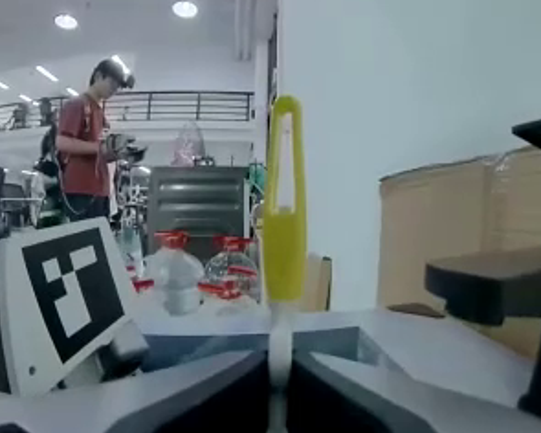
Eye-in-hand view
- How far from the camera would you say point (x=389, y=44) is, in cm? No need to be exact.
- ~52 cm
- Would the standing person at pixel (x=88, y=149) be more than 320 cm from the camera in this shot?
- No
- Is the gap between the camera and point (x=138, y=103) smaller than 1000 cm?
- Yes
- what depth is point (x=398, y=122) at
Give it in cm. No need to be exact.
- ~50 cm
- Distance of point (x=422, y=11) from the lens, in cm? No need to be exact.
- ~39 cm
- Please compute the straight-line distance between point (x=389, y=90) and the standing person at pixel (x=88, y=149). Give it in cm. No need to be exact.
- ~143 cm
